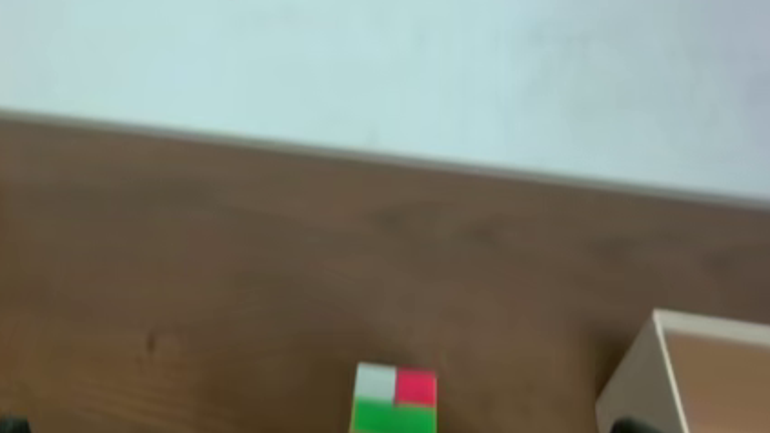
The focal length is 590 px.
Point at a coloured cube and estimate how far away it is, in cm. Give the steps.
Location: (395, 392)
Edges: (352, 419), (435, 429)
Size in pixels = √((435 − 352)² + (429 − 419)²) = 84 px
True size ≈ 4.8 cm
Distance from the camera = focal length × true size / size in pixels = 590 × 4.8 / 84 = 33.7 cm
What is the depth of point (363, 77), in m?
0.568
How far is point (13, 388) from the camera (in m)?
0.419
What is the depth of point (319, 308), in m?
0.473
